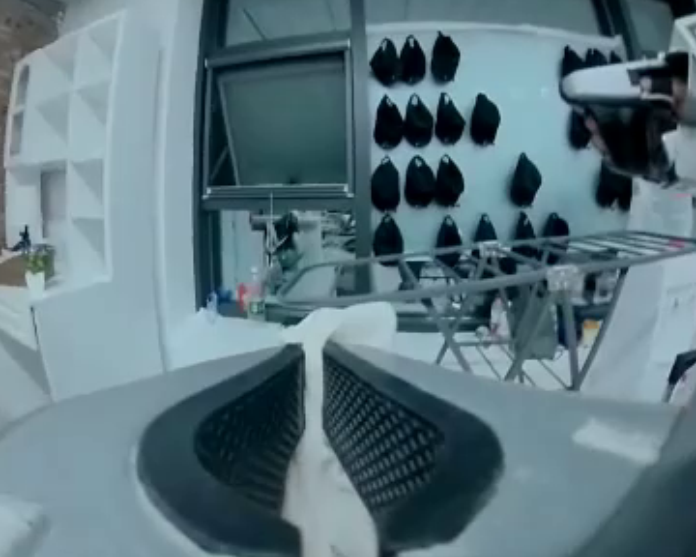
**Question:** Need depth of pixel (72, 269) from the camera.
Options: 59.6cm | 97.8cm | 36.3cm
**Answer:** 97.8cm

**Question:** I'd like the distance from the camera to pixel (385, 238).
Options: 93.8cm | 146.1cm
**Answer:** 146.1cm

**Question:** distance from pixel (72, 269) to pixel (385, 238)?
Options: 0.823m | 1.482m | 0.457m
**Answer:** 1.482m

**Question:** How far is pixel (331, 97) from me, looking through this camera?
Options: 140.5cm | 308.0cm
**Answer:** 140.5cm

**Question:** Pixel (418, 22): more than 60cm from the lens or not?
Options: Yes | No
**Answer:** Yes

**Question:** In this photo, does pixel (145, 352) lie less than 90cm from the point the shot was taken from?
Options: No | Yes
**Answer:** No

